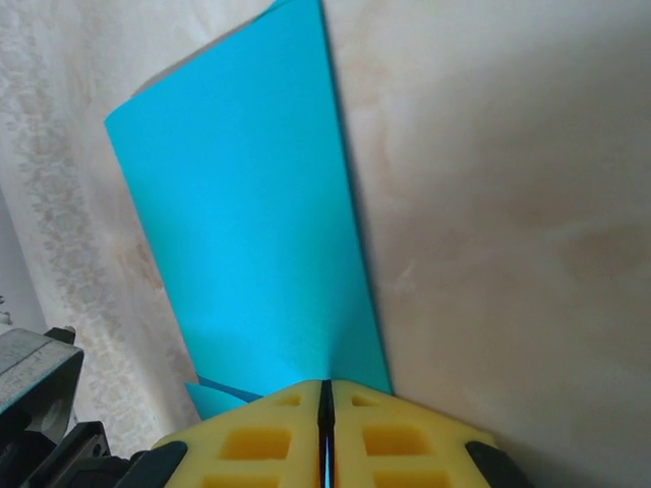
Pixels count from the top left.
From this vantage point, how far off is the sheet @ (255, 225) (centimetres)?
9.8 cm

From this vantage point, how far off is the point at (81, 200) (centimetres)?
22.9 cm

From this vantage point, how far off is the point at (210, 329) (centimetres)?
13.9 cm

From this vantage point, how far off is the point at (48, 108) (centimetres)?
22.8 cm

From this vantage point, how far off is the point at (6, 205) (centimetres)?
55.9 cm

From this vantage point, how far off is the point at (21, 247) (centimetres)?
53.5 cm

